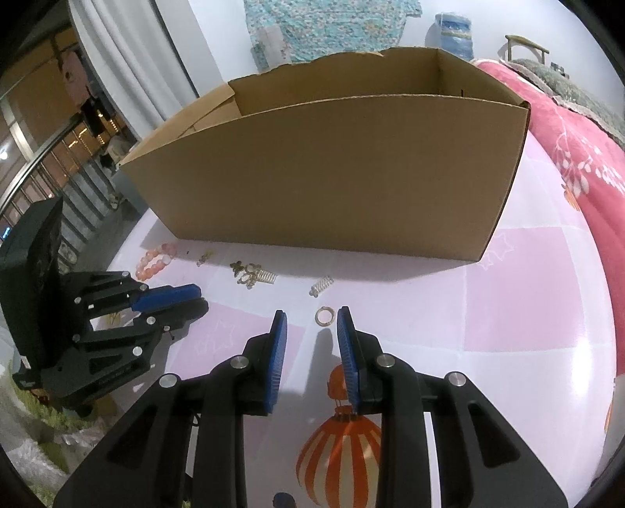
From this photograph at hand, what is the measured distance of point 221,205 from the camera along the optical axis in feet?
0.558

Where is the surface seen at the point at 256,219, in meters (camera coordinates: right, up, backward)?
(-0.040, 0.029, -0.173)

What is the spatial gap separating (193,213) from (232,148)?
96mm

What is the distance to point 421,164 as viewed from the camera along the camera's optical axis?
0.097 meters

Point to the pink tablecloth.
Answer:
(527, 305)

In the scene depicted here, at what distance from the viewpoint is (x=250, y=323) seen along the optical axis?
0.537 ft

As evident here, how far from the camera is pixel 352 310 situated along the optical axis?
15.0 cm

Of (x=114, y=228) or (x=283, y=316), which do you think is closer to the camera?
(x=283, y=316)

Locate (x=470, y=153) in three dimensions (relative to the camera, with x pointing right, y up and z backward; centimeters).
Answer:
(7.1, 4.6, -8.2)

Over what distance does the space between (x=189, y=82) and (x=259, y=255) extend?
6.191 feet

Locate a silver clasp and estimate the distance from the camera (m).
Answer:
(321,286), 0.167 m

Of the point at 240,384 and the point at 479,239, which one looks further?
the point at 479,239

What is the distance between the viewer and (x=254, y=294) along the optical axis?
17.8cm

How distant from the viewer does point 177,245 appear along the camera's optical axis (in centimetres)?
24.3

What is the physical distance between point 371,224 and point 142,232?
1.052ft

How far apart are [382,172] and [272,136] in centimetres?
5.6

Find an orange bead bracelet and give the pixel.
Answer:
[156,261]

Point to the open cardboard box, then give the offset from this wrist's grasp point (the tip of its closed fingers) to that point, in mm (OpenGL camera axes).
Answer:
(332, 176), offset (11, 79, 9)

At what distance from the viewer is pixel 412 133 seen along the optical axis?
8.6 centimetres

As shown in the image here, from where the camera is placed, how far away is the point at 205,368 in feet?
0.491

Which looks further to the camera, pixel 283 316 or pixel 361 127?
pixel 283 316
